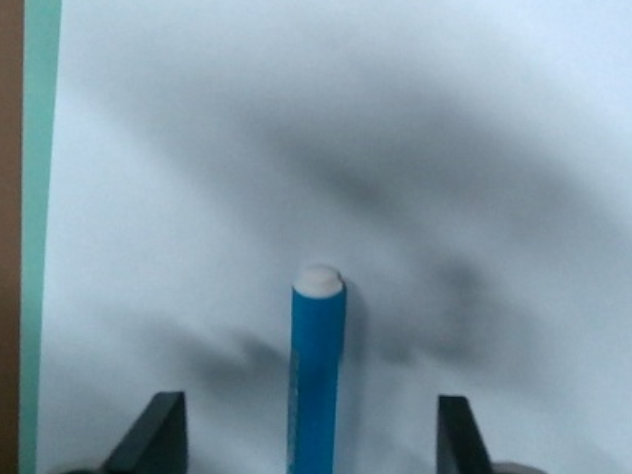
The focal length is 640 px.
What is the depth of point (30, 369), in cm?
22.1
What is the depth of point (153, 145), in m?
0.200
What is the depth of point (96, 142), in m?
0.201
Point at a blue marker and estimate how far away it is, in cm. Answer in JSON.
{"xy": [313, 413], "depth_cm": 20.1}
